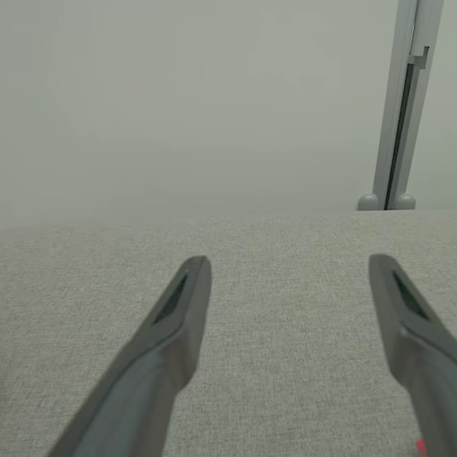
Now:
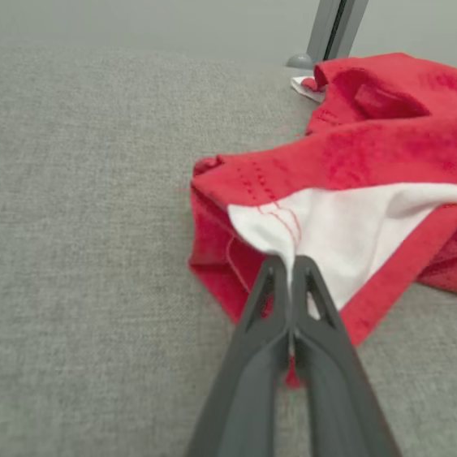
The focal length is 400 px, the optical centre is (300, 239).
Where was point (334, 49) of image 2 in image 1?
[394, 186]
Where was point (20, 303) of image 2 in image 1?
[245, 337]
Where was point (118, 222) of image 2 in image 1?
[279, 303]
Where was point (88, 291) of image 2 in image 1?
[272, 332]
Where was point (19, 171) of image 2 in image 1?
[230, 285]
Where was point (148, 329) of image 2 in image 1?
[301, 346]
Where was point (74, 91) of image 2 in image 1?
[243, 244]
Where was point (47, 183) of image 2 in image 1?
[243, 289]
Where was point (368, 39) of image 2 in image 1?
[421, 174]
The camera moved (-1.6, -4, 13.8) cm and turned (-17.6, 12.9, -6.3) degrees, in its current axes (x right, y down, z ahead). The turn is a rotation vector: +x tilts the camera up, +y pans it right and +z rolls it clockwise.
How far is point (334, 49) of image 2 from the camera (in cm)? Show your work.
In image 1: (394, 186)
Lens distortion: small
With the camera's turn undone = (394, 186) rotated by (17.6, -12.9, 6.3) degrees = (319, 61)
Shift in x = 319 - 334 = -15 px
Pixels from centre = 319 - 300 = 19 px
Depth = (focal length · move right - pixels from centre · move ahead) / shift = (400 · (-1.6) - 19 · 13.8) / (-15) = (-640 - 262.2) / (-15) = -902.2 / (-15) = 60.1 cm
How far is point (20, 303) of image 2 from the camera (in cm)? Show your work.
In image 1: (245, 337)
Lens distortion: too large to triangulate
Depth by eye ≈ 11.2 cm
